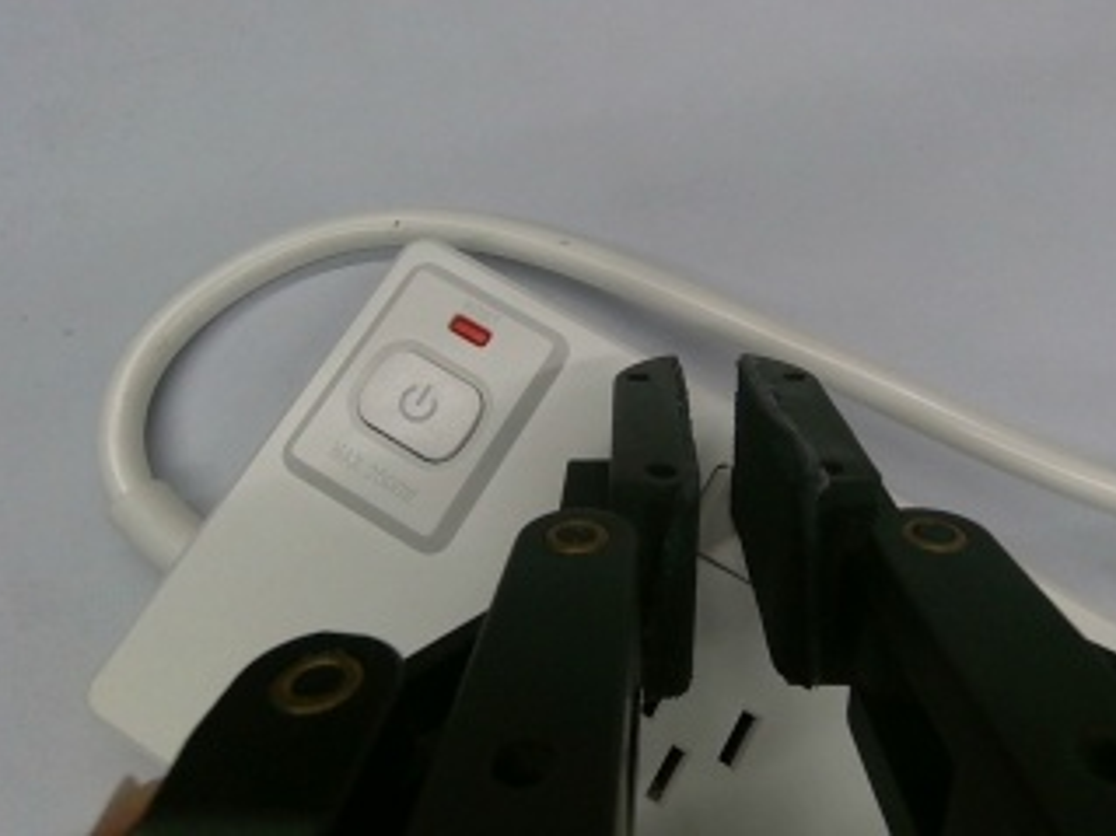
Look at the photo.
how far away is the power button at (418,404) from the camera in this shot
4 in
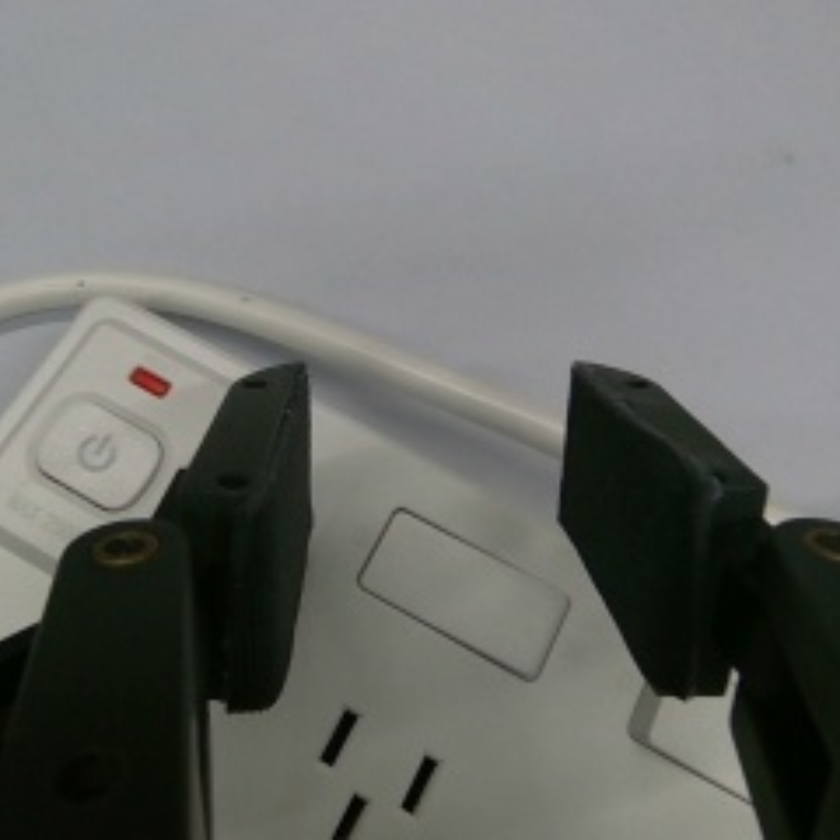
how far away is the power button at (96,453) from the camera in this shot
4 in
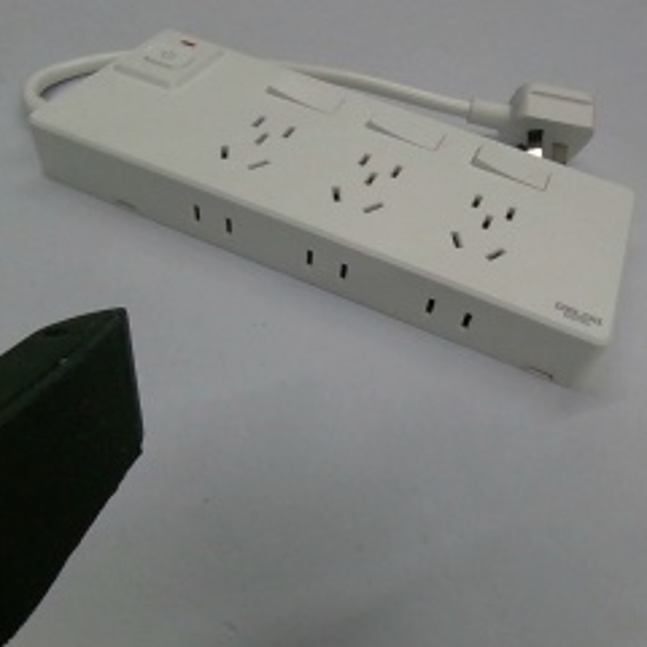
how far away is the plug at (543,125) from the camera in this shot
10 in
